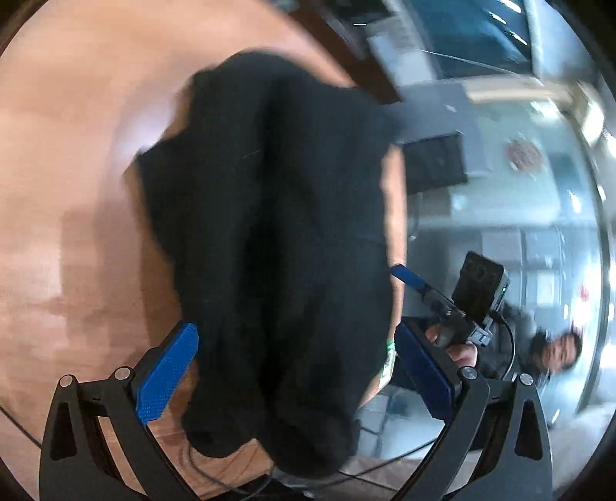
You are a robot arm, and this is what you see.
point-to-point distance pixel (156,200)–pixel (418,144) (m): 1.4
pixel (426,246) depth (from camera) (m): 1.5
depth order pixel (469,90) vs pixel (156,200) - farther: pixel (469,90)
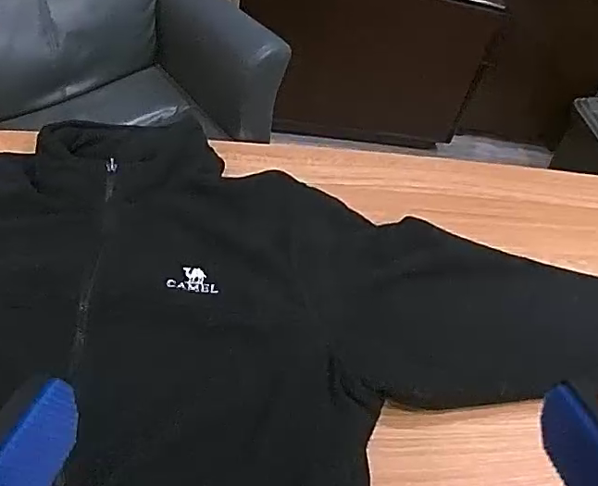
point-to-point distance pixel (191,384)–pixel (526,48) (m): 1.5
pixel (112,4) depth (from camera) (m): 1.0
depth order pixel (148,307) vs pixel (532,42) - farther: pixel (532,42)
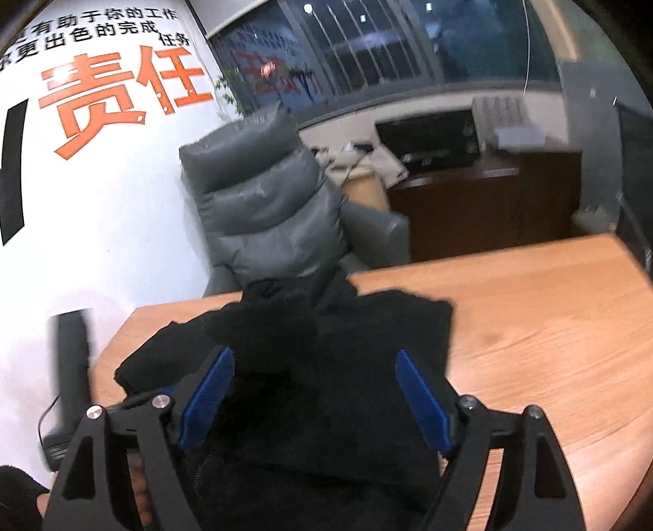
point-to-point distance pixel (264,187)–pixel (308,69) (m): 1.0
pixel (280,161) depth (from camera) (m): 1.0
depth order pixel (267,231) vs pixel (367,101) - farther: pixel (367,101)
